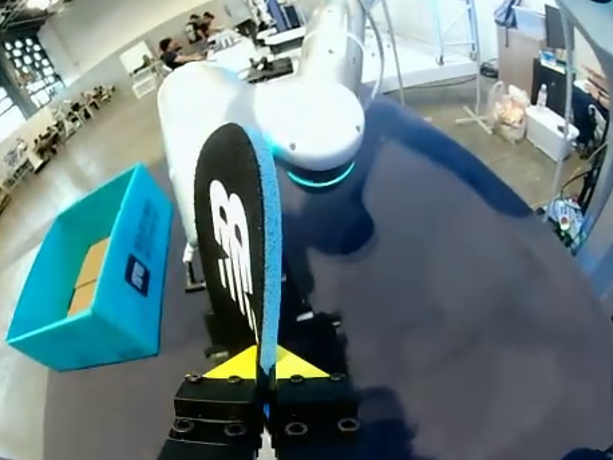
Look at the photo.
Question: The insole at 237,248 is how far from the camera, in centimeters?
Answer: 11.8

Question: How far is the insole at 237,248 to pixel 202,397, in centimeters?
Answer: 6.4

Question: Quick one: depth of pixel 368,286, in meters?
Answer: 0.364

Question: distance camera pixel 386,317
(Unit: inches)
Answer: 12.9

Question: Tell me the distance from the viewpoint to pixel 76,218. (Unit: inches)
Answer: 21.0

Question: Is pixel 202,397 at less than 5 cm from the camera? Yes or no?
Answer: no

